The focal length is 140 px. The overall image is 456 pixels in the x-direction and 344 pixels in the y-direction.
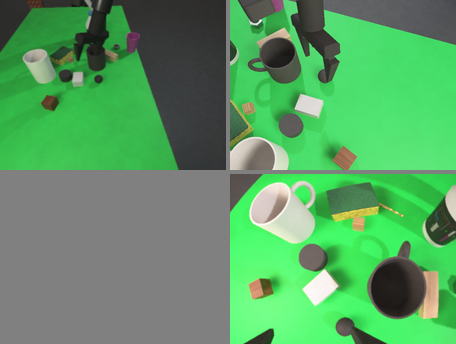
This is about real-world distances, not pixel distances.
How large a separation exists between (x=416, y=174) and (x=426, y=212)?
0.112m

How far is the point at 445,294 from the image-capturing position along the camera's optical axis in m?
0.237

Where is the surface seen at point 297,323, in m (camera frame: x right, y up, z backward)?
(-0.096, -0.136, -0.269)

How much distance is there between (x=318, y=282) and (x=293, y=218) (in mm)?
120

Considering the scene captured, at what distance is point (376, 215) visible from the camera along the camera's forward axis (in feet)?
0.942

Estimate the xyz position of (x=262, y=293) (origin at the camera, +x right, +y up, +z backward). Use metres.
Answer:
(-0.166, -0.069, -0.253)

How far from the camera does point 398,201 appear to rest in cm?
28.6

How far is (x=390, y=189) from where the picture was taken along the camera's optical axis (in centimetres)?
29.4

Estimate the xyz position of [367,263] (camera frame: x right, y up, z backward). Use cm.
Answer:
(4.7, -0.8, -27.2)

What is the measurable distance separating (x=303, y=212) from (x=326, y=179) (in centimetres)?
14.6

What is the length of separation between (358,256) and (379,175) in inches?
8.39

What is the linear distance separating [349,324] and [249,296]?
0.267 metres

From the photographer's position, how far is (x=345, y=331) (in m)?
0.219

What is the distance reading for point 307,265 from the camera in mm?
258

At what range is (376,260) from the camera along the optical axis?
0.886ft

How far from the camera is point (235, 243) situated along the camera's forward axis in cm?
33.9

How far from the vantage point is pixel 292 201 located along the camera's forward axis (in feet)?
0.662
